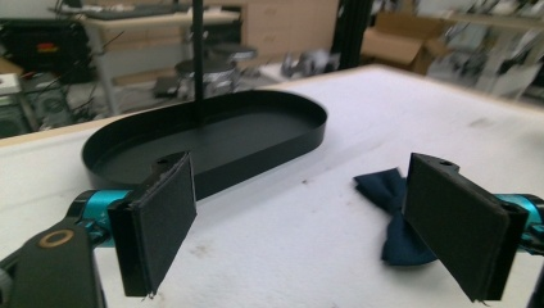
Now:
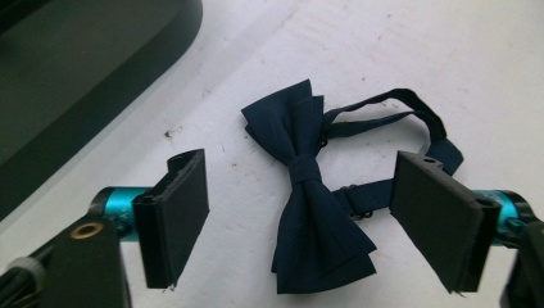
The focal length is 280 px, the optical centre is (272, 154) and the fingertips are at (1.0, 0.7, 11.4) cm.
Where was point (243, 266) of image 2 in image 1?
[358, 254]
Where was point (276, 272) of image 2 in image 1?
[384, 259]
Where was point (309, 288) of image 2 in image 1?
[410, 260]
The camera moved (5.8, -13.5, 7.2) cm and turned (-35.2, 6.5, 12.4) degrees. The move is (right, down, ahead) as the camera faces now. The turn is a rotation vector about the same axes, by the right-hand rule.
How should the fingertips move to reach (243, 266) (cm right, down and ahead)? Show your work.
In image 1: (358, 254)
Lens distortion: small
Without the rotation = (358, 254) rotated by (35.2, -6.5, -12.4) degrees = (323, 60)
Parallax in y = 60 − 266 = -206 px
Pixels from centre = 60 − 154 = -94 px
Depth = (focal length × move down − pixels from centre × move ahead) / parallax = (280 × (-13.5) − (-94) × 7.2) / (-206) = (-3780 − (-676.8)) / (-206) = -3103.2 / (-206) = 15.1 cm
Right of the camera = (x − centre x) × depth / focal length = (243 − 272) × 15.1 / 280 = -1.6 cm
Down from the camera = (y − centre y) × depth / focal length = (266 − 154) × 15.1 / 280 = 6.0 cm
Offset = (right, down, depth) − fingertips = (-1.6, 6.0, 15.1) − (1.0, 0.7, 11.4) = (-2.6, 5.3, 3.7) cm
Would the fingertips close on that exact spot? no
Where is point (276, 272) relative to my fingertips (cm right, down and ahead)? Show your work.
In image 1: (384, 259)
Lens distortion: small
Without the rotation = (384, 259) rotated by (35.2, -6.5, -12.4) degrees = (347, 59)
Parallax in y = 59 − 272 = -213 px
Pixels from centre = 59 − 154 = -95 px
Depth = (focal length × move down − pixels from centre × move ahead) / parallax = (280 × (-13.5) − (-95) × 7.2) / (-213) = (-3780 − (-684)) / (-213) = -3096 / (-213) = 14.5 cm
Right of the camera = (x − centre x) × depth / focal length = (276 − 272) × 14.5 / 280 = 0.2 cm
Down from the camera = (y − centre y) × depth / focal length = (272 − 154) × 14.5 / 280 = 6.1 cm
Offset = (right, down, depth) − fingertips = (0.2, 6.1, 14.5) − (1.0, 0.7, 11.4) = (-0.8, 5.4, 3.1) cm
Would the fingertips close on that exact spot? no
